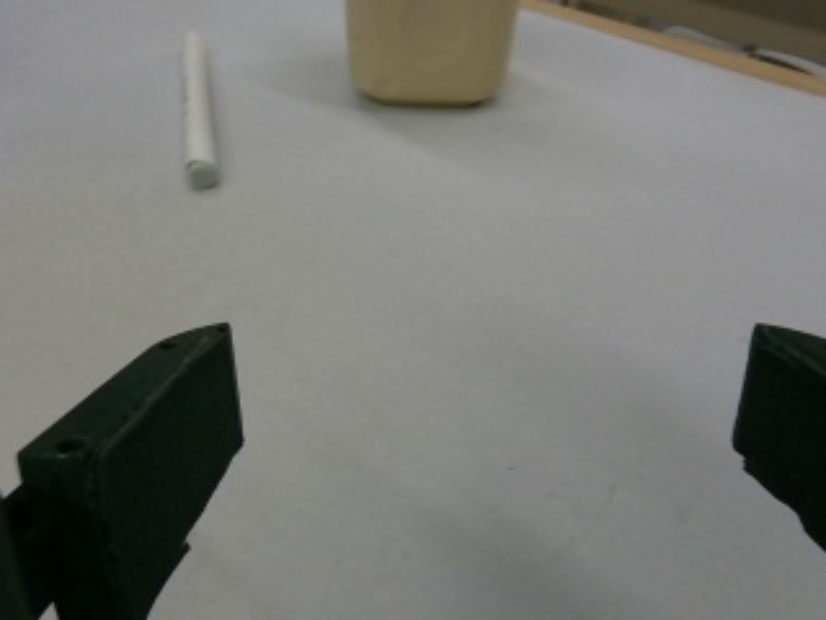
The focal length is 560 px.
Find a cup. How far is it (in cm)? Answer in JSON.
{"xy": [429, 45], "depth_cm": 26.6}
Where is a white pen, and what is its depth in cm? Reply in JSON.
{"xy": [202, 169], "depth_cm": 22.8}
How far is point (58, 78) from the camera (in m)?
0.30
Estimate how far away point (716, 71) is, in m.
0.35
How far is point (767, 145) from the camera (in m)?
0.29
